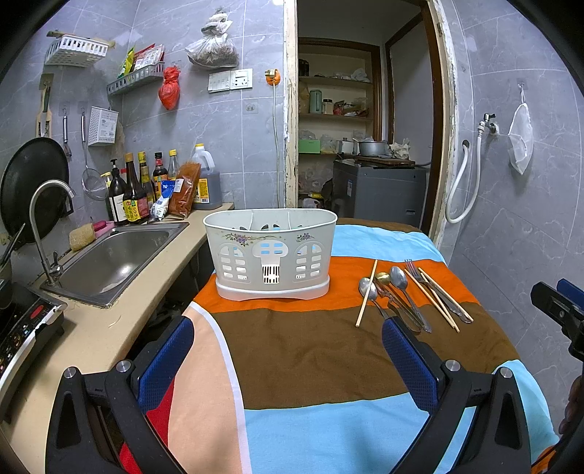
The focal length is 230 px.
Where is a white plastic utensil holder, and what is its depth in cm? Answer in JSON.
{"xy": [266, 252], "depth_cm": 29.3}
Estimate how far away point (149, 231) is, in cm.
64.1
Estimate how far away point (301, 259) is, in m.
0.307
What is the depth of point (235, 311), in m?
0.326
